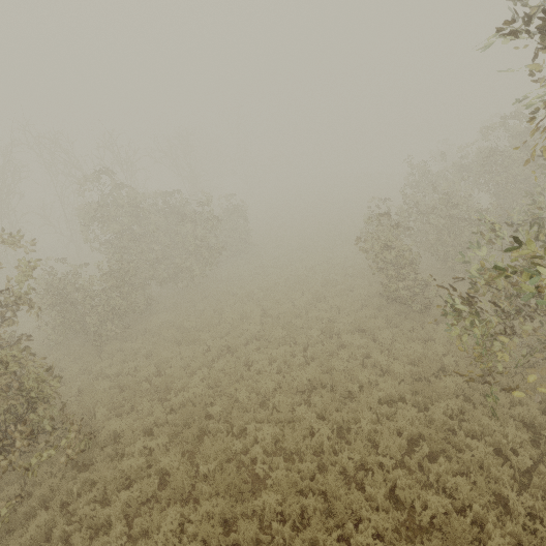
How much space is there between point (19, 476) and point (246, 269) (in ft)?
50.3

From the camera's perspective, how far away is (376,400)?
10052mm

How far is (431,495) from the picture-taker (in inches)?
298

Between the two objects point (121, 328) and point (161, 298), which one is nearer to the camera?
point (121, 328)

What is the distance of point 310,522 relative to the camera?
754 centimetres

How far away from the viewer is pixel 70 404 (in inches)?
459

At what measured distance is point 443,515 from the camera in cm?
705

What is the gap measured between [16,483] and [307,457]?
7.60 metres

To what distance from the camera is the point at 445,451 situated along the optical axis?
8.58 m

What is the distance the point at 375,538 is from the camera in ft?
23.3

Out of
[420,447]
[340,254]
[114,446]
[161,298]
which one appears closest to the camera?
[420,447]

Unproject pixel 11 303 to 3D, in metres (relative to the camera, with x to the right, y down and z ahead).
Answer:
(-6.88, 0.77, 8.72)

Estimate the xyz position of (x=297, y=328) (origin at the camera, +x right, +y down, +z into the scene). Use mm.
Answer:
(1054, 2353, 14614)

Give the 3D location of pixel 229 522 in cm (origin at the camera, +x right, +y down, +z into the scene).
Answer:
(-99, 555, 779)

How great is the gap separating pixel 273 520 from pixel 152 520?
2862mm

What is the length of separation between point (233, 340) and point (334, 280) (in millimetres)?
7637

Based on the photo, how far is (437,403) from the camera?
9.54 metres

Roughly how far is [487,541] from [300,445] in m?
4.09

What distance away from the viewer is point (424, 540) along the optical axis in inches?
263

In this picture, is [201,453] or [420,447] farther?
[201,453]

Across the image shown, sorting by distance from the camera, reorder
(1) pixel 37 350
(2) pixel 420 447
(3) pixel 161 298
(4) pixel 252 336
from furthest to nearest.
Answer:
(3) pixel 161 298, (1) pixel 37 350, (4) pixel 252 336, (2) pixel 420 447

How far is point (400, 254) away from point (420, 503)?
837cm

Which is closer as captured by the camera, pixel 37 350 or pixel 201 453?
pixel 201 453
